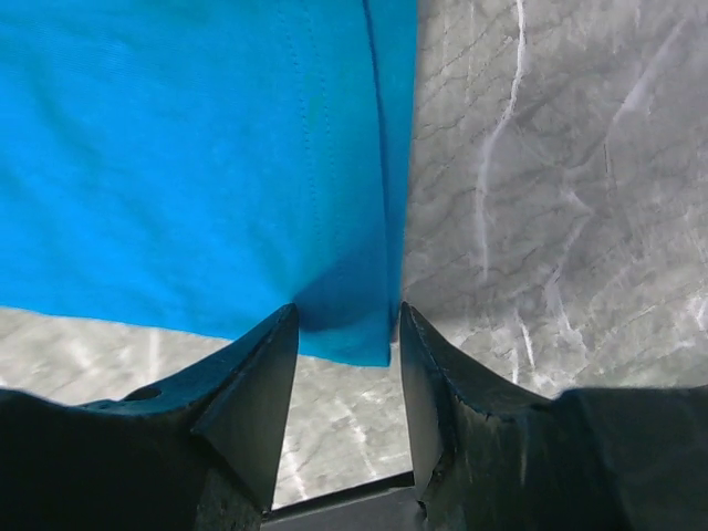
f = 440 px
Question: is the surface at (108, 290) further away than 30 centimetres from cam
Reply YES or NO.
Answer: NO

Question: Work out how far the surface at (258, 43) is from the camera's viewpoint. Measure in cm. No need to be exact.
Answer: I'd estimate 11 centimetres.

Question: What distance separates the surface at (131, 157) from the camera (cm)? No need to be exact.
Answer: Somewhere near 13 centimetres.

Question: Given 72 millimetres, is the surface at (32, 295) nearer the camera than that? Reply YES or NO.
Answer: NO

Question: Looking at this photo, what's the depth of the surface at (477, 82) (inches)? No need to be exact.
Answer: The depth is 4 inches.

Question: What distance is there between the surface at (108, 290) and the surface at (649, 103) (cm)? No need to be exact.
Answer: Somewhere around 18 centimetres.

